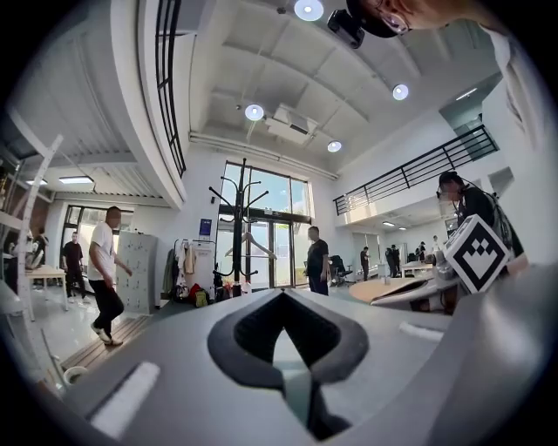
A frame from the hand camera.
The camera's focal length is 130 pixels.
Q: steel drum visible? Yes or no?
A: No
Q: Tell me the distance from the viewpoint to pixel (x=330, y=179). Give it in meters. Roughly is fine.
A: 5.9
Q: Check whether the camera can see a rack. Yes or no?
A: Yes
